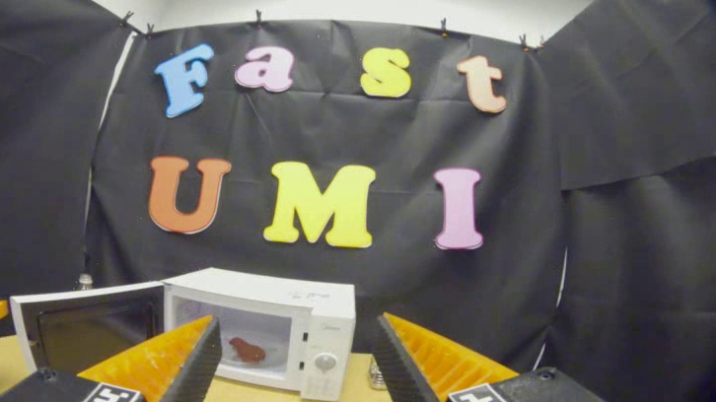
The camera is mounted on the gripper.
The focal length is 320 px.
I want the one farther from the camera, the microwave located at (311, 322) or the spot at (338, 133).

spot at (338, 133)

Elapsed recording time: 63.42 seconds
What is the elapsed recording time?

The elapsed recording time is 63.42 seconds.

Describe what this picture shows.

A gripper with two orange fingers faces an open white microwave with a brown item inside, in front of a black backdrop with colorful letters spelling "Fast UMI".

Which is farther out, the open door located at (88, 329) or the spot at (331, 127)?

spot at (331, 127)

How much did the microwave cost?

Can't tell from the photo

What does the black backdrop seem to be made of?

Fabric or cloth

